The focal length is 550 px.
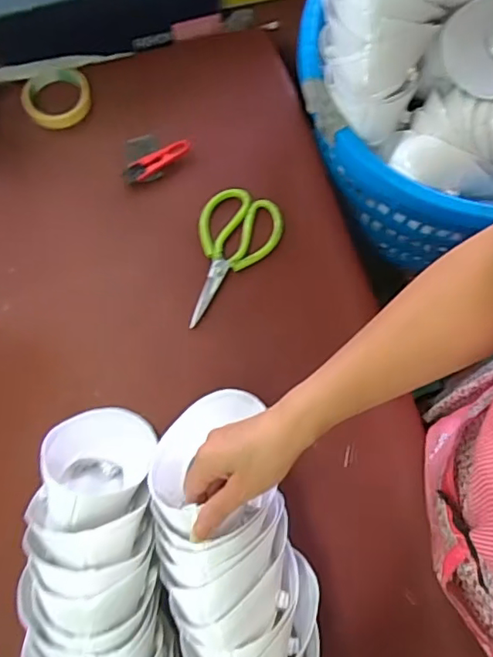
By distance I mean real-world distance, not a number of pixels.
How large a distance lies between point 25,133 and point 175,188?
0.750 ft

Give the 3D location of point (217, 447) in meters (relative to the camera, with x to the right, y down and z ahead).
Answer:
(-0.026, 0.105, 0.482)

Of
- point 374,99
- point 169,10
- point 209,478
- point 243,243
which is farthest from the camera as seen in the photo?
point 169,10

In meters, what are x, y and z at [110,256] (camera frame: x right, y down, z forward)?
(-0.174, -0.091, 0.701)

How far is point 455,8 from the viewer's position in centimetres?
61.6

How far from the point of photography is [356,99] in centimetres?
62.0

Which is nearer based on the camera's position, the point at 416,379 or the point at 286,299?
the point at 416,379

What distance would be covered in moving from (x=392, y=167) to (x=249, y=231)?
18.7cm

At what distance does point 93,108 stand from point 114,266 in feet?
0.795

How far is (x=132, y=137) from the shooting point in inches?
29.71

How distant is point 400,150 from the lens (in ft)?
2.057

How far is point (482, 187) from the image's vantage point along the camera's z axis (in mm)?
632

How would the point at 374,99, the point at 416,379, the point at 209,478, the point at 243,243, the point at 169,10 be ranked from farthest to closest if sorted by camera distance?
the point at 169,10 > the point at 243,243 > the point at 374,99 > the point at 209,478 > the point at 416,379

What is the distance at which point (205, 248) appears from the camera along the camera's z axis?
0.699 meters

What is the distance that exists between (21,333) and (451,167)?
539 mm

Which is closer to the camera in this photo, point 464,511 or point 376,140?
point 464,511

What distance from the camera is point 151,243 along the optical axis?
70.8cm

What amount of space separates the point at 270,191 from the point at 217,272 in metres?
0.137

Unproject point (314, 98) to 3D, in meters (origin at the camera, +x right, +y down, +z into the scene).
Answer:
(0.082, -0.278, 0.662)

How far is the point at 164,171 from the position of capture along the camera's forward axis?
730 millimetres

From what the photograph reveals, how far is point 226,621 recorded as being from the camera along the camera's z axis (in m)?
0.473

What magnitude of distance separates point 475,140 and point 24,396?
600 millimetres

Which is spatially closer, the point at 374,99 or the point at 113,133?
the point at 374,99
